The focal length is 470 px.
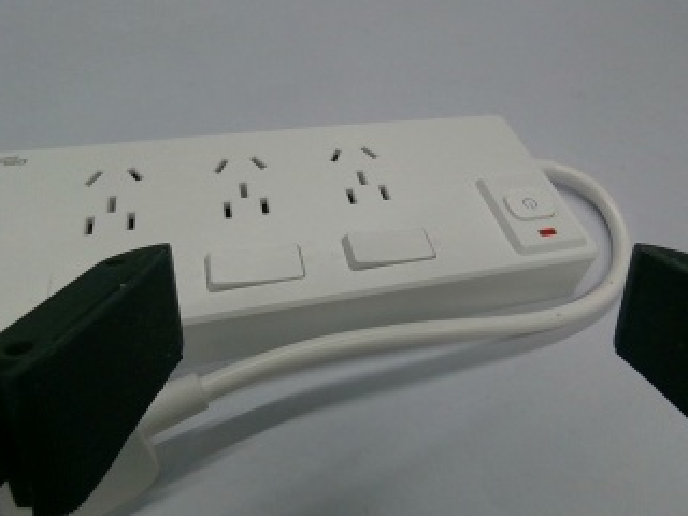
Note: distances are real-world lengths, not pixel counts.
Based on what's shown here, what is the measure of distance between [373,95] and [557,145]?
10.4 cm

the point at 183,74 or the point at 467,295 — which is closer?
the point at 467,295

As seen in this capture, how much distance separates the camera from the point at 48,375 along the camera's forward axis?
0.204 ft

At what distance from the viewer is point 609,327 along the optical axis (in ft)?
0.566

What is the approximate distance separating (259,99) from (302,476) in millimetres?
191

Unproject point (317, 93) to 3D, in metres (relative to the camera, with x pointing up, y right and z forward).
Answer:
(0.091, -0.014, 0.258)

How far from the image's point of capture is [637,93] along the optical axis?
11.13 inches

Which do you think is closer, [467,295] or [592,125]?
[467,295]

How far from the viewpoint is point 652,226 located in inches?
8.23

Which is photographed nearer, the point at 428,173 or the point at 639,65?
the point at 428,173

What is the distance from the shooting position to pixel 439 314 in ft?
0.533

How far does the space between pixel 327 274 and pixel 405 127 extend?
87mm

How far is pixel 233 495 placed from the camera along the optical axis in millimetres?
131

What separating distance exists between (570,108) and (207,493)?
26.7cm

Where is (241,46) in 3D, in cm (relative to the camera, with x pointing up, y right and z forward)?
(12.9, -6.1, 28.6)

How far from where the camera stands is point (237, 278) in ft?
0.474

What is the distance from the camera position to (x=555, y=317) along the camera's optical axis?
0.534ft

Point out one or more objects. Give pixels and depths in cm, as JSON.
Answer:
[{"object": "square rocker", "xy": [527, 213], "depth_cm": 16.9}, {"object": "power strip", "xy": [267, 231], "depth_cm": 16.0}]
